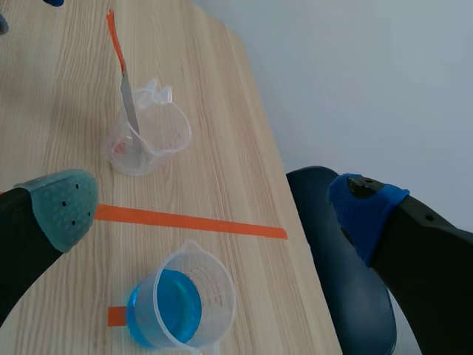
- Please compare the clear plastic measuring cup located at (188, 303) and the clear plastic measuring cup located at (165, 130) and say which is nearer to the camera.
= clear plastic measuring cup located at (188, 303)
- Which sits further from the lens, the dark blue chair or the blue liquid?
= dark blue chair
